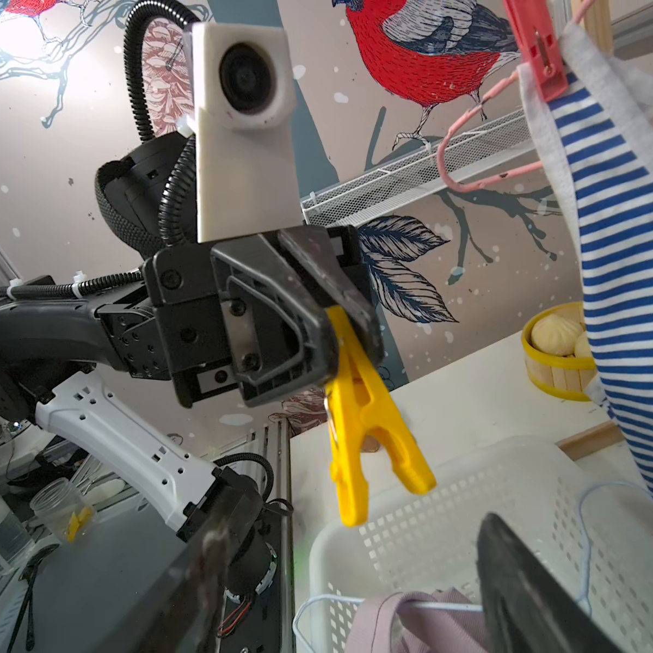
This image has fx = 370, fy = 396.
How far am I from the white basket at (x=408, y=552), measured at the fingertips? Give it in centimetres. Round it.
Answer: 35 cm.
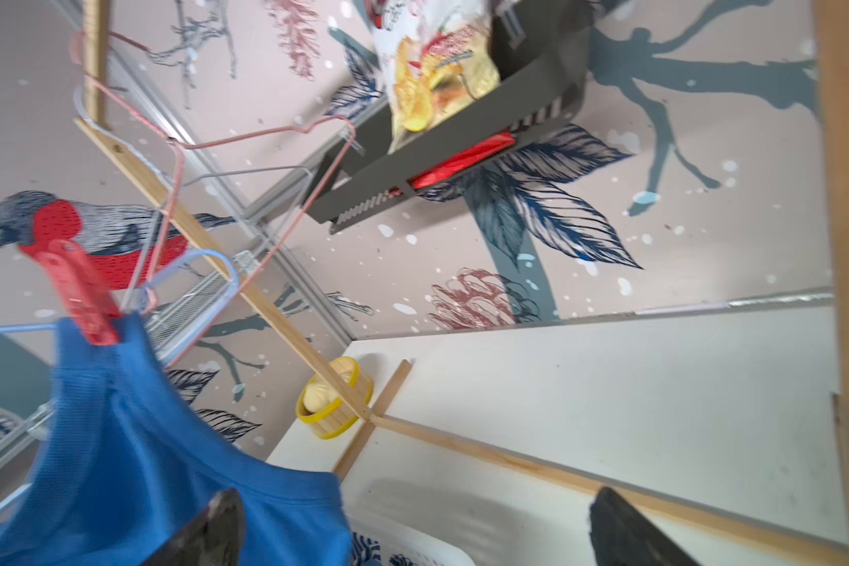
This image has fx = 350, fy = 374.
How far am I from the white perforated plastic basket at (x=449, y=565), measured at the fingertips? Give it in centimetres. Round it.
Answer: 27 cm.
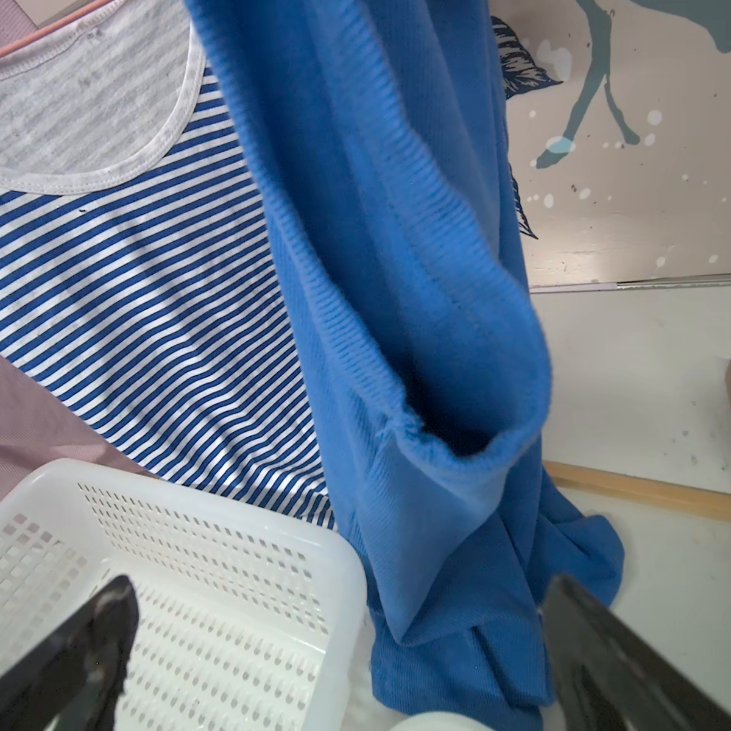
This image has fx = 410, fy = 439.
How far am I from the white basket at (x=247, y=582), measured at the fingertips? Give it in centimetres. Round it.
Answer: 25 cm.
